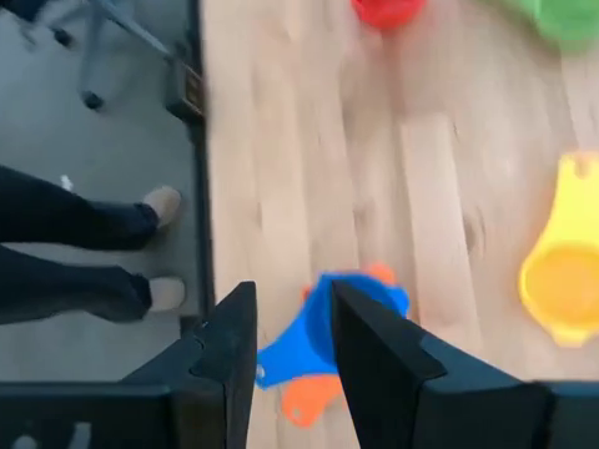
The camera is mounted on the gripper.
Someone behind the camera has a finger on the orange plastic scoop near [579, 287]. Should I tell them to slide it left or right to reach the small blue plastic measuring scoop near [300, 356]? Answer: Left.
If the camera had to face the orange plastic scoop near [579, 287] squarely, which way would it rotate, right or left? Answer: Right.
